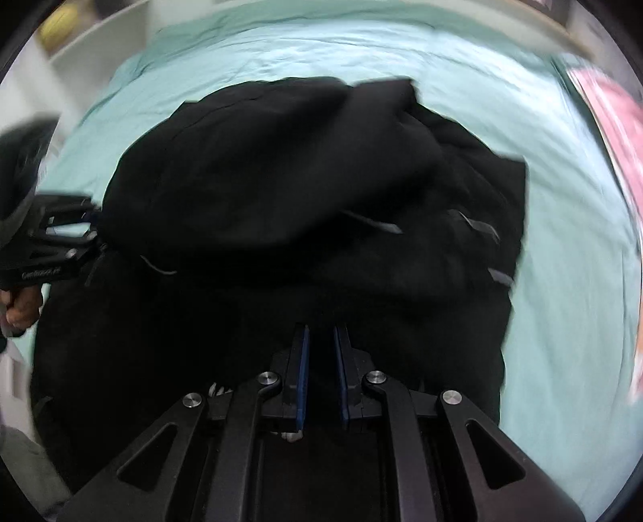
**Question:** Tell me how far into the scene point (118, 339) sits, measured from the camera.
**Answer:** 14.1 centimetres.

**Question:** Tell me how far into the scene point (303, 56) sits, measured from the camera.
**Answer:** 36.0 centimetres.

**Question:** Tell me how far into the scene point (366, 318) sits, measured from the camera.
**Answer:** 13.7 centimetres.

**Question:** Tell me how far into the scene point (214, 333) sits, measured from the camera.
**Answer:** 14.5 centimetres.

**Question:** Tell me how far into the scene point (387, 424) sits, measured from the camera.
**Answer:** 5.8 centimetres.

